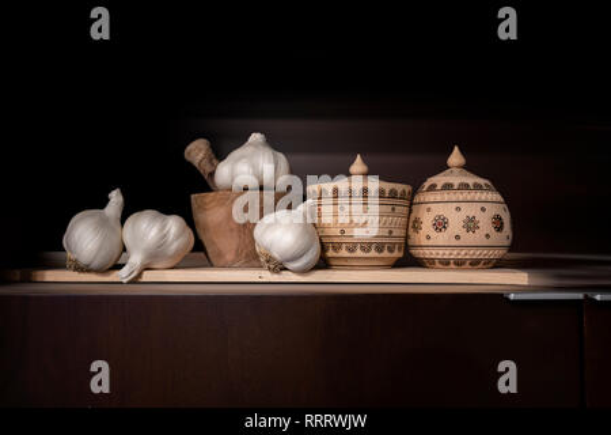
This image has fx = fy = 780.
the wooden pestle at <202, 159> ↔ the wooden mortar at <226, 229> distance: 3.0 in.
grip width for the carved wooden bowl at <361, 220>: 3.4 in.
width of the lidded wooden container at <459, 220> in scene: 3.4 in.
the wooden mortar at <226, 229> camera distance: 27.3 in.
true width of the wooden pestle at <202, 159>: 0.9 in.
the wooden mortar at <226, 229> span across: 3.3 in.
